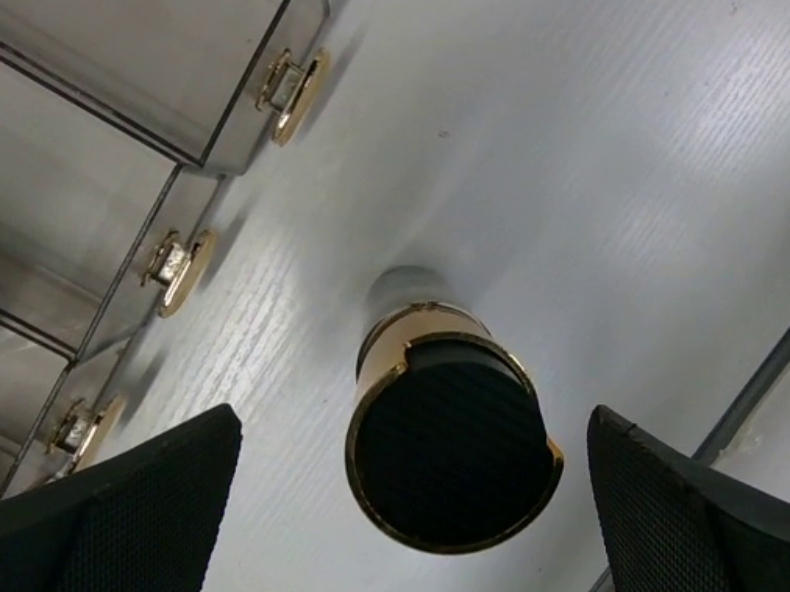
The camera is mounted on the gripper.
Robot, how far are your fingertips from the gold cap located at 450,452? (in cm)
Roughly 3.3 centimeters.
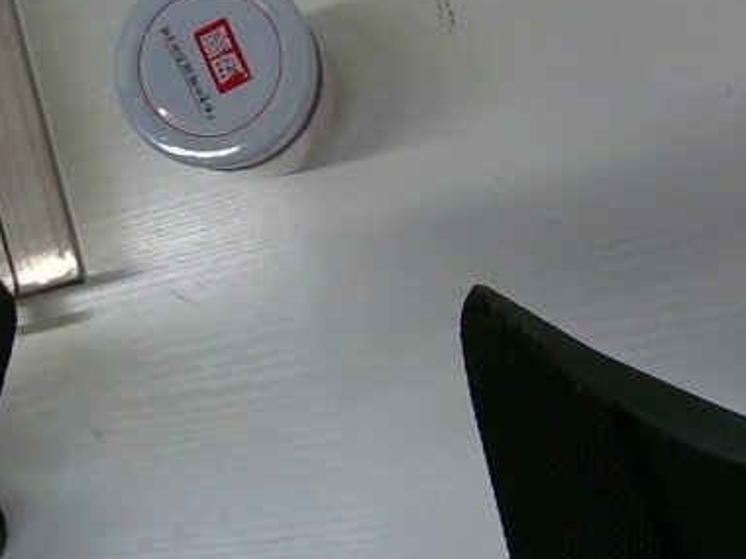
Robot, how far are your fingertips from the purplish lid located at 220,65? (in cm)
Roughly 9.9 centimeters.
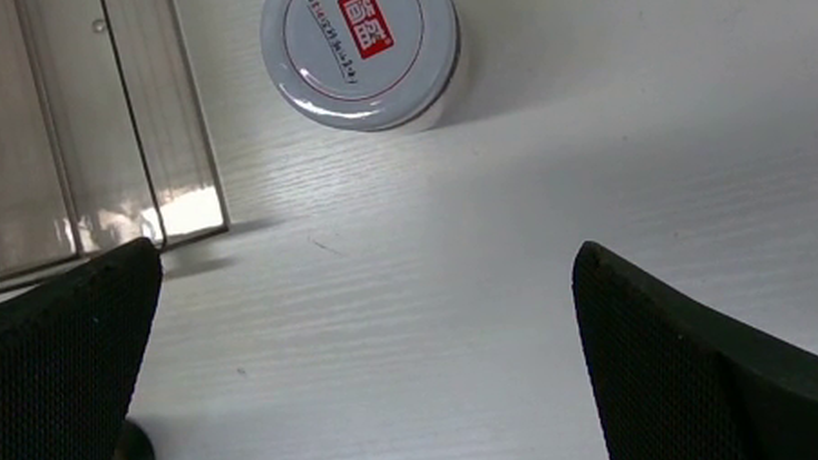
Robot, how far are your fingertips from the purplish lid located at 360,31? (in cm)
Roughly 9.1 centimeters.
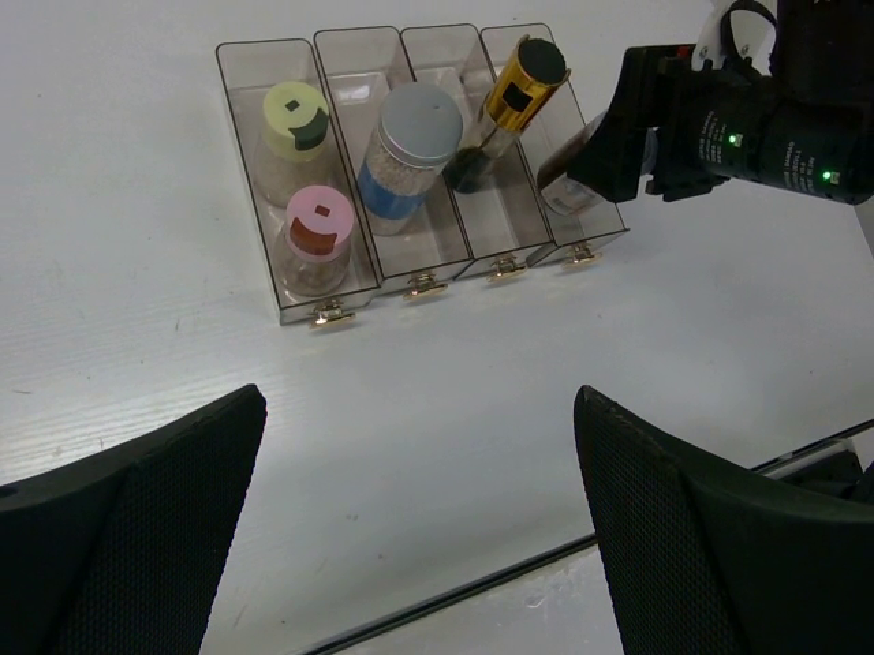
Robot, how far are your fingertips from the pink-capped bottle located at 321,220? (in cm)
Roughly 25.3 centimeters.
